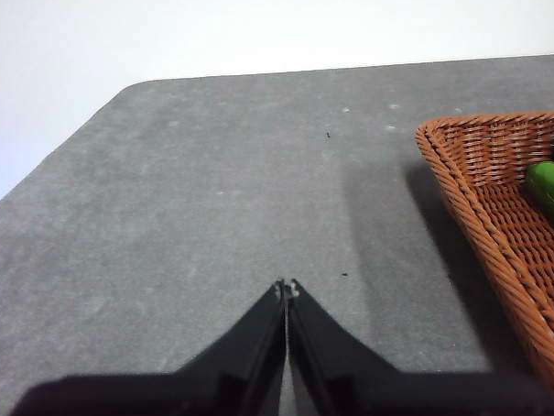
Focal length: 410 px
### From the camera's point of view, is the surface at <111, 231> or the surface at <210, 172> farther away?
the surface at <210, 172>

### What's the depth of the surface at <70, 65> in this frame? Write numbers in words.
twenty-nine inches

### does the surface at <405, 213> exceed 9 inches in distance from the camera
yes

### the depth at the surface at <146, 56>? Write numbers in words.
twenty-eight inches

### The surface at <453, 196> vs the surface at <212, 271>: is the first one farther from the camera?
no

